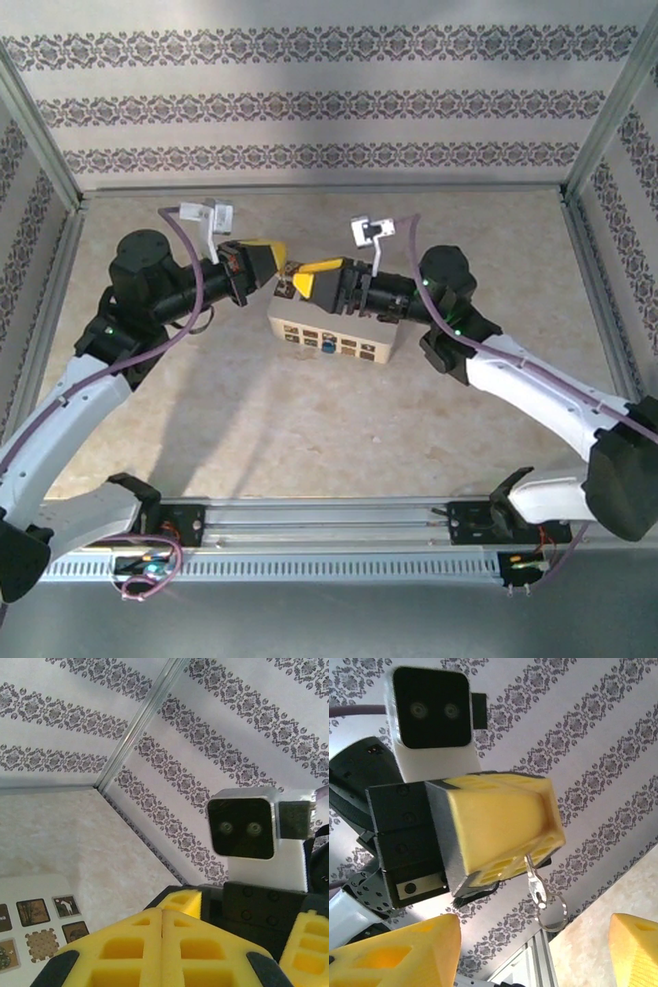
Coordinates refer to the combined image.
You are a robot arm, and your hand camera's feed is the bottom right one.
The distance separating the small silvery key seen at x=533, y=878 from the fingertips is 22mm.
